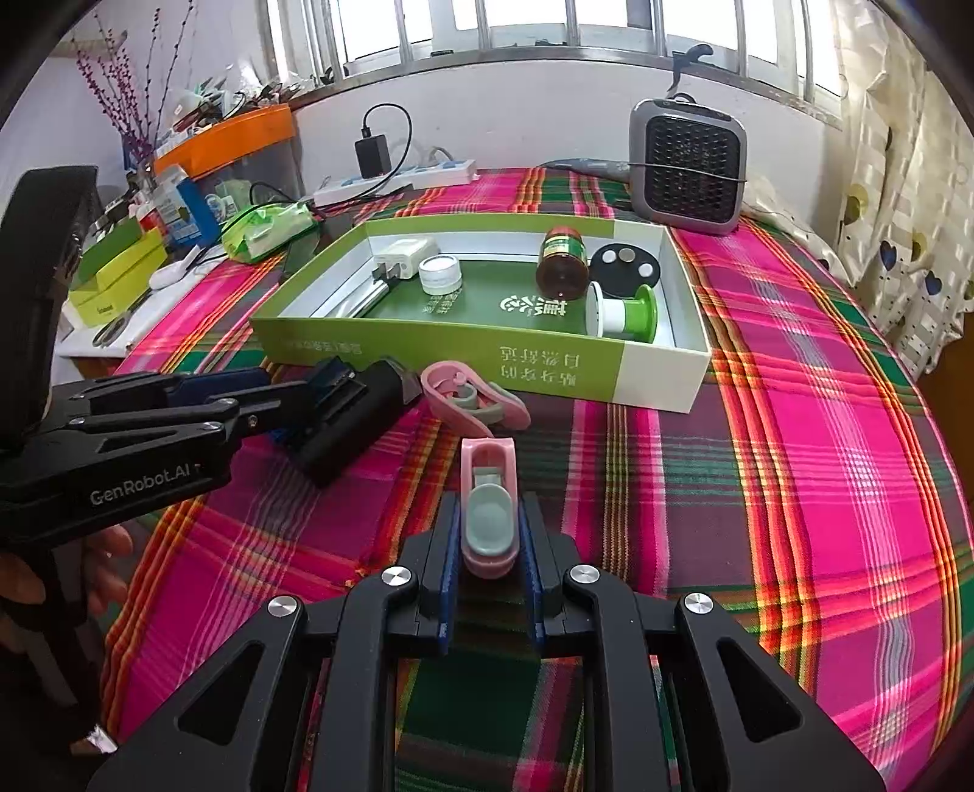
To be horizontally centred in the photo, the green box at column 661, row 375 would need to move left.
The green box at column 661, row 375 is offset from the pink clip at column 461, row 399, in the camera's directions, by 8.2cm to the right, 1.0cm up and 1.2cm back.
